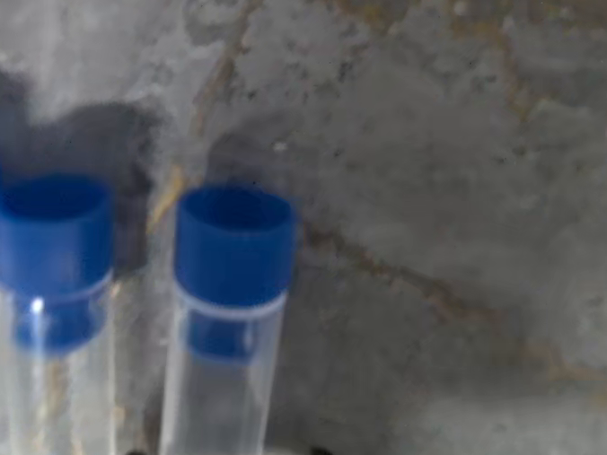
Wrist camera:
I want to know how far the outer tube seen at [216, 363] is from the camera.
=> I'd say 89 millimeters.
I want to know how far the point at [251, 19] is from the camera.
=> I'd say 75 millimeters.
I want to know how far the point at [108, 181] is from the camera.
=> I'd say 83 millimeters.
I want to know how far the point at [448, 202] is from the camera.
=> I'd say 86 millimeters.
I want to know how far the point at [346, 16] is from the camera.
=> I'd say 75 millimeters.
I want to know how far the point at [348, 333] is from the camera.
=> I'd say 94 millimeters.
